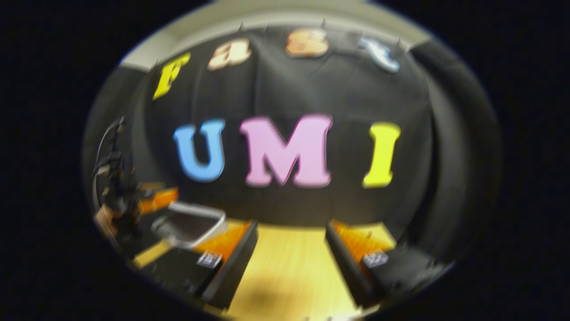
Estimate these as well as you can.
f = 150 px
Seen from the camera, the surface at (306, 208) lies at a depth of 64.0 centimeters.
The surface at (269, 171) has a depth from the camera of 58.3 centimeters.
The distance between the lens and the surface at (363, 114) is 48.7 centimeters.
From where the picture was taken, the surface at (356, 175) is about 56.2 centimeters away.
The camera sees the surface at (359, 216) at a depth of 63.1 centimeters.
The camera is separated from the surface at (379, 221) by 63.3 centimeters.
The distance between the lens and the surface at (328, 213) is 64.0 centimeters.
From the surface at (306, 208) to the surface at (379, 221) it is 46.9 centimeters.
